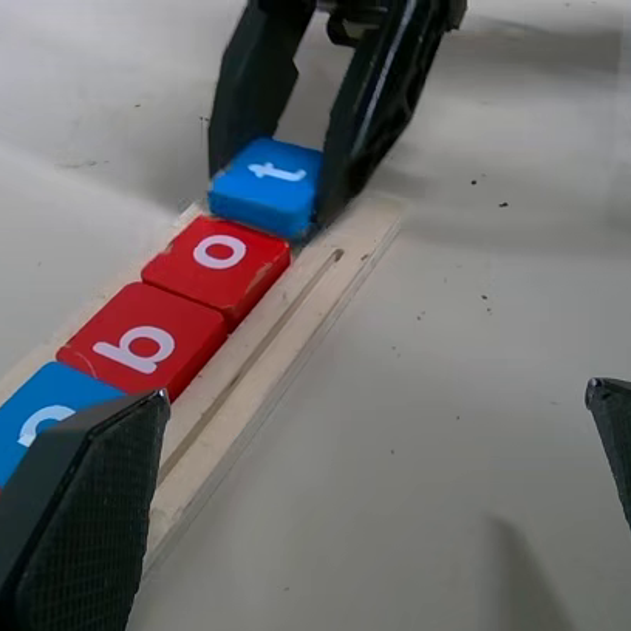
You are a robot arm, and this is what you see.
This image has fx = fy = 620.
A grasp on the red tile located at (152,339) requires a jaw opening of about 29 millimetres.
